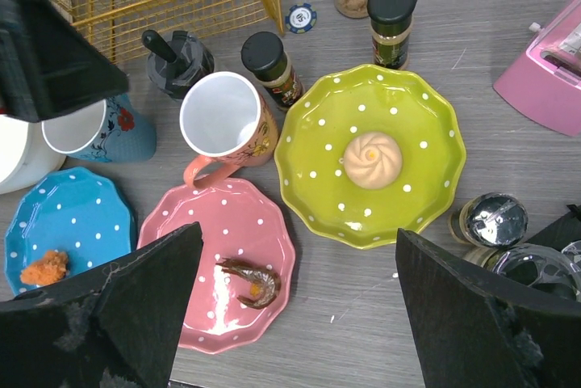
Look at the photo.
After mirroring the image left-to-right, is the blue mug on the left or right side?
right

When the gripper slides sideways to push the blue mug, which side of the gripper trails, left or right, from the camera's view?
right

